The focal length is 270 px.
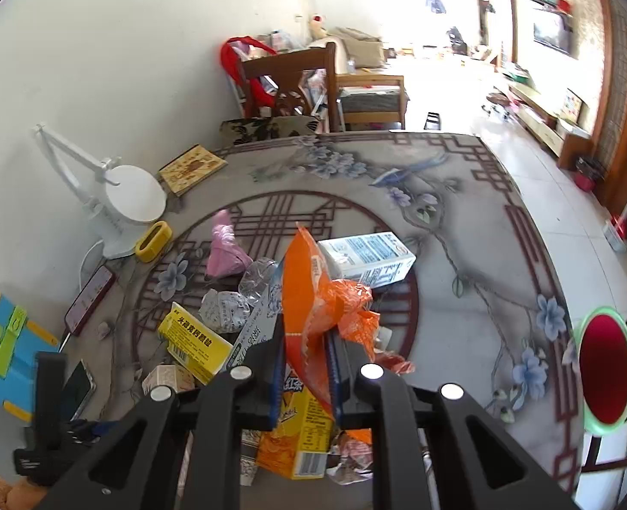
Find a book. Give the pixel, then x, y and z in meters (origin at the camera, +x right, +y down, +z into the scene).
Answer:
[191, 168], at (-0.330, -0.235, 0.639)

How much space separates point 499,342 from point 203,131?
1.059 meters

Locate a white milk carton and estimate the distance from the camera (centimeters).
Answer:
[368, 255], 28.7 centimeters

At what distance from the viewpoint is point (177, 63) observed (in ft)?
2.129

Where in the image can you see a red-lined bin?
(604,372)

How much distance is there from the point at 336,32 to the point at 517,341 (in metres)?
3.694

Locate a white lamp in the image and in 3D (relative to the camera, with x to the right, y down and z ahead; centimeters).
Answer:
(132,200), at (-38.0, -11.5, 45.3)

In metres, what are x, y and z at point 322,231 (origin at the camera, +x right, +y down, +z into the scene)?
(0.013, -0.037, 0.405)

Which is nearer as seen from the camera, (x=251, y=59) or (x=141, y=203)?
(x=141, y=203)

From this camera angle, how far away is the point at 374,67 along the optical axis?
2570 millimetres

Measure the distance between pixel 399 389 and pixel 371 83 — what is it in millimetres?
2171

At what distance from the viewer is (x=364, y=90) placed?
1.859 metres

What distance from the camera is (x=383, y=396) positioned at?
6.3 cm

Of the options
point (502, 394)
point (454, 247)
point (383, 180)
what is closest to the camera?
point (502, 394)

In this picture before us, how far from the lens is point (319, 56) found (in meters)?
0.751

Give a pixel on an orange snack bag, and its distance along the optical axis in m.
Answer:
[308,293], 0.100 m

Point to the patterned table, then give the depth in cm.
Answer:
(480,265), 31.3 cm

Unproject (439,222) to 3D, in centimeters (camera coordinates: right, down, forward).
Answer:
(19.4, -4.9, 37.4)

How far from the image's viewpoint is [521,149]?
1.758 m

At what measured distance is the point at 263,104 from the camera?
0.990 m

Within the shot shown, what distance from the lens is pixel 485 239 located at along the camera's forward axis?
0.337 m

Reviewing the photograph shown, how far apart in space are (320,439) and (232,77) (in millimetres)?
1243

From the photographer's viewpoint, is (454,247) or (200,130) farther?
(200,130)
